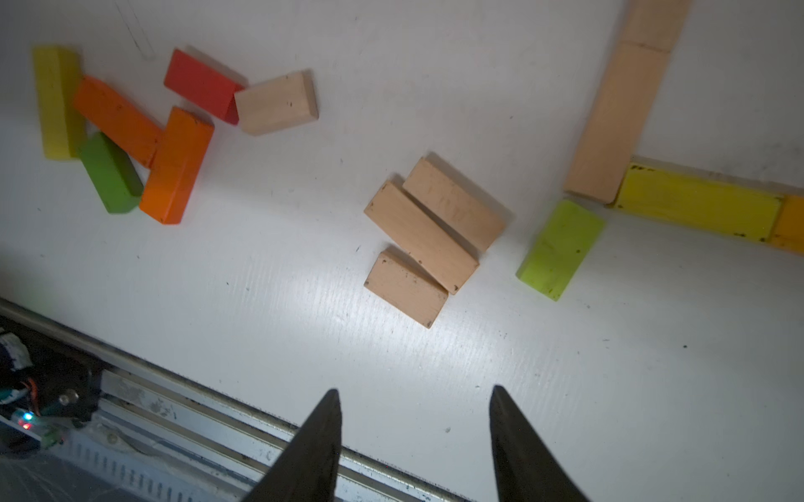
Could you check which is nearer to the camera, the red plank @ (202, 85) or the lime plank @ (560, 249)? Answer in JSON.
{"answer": "lime plank"}
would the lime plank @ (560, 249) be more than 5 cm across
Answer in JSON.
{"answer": false}
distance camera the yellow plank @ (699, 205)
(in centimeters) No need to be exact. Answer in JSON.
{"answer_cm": 18}
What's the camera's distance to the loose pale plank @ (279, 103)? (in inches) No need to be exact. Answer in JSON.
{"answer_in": 9}
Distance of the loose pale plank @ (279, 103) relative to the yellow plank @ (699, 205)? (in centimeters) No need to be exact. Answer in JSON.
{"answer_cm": 30}
